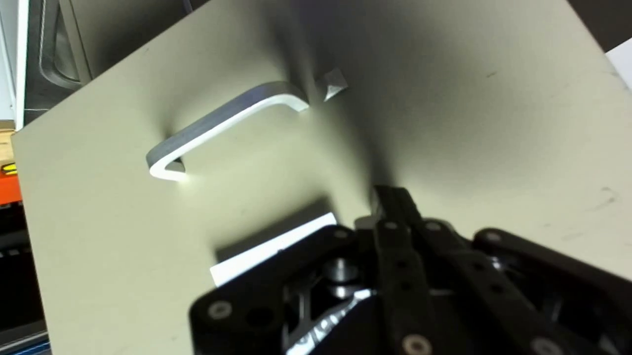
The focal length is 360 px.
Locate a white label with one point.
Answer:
(271, 251)

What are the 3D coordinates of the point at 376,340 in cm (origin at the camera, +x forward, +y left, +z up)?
(8.0, -1.3, -3.6)

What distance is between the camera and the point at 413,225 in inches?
5.11

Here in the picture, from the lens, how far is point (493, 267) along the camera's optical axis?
9.7 cm

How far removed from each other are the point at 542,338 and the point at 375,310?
1.36 inches

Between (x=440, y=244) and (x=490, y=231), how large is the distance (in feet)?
0.070

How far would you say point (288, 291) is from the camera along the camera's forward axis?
9.6 centimetres

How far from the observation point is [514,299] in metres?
0.084

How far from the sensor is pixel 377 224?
12.8 centimetres

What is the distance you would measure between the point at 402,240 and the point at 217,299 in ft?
0.194

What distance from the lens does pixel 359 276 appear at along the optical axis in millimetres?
125

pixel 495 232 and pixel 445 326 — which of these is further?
pixel 495 232

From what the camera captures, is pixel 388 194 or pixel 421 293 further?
pixel 388 194

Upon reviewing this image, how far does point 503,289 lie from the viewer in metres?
0.088

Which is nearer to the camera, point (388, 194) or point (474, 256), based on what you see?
point (474, 256)

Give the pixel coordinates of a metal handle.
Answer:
(222,121)

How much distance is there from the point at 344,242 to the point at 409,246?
0.020 metres

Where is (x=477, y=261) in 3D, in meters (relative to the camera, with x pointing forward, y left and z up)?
(0.100, -0.044, -0.023)

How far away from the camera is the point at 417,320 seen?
7.4 cm
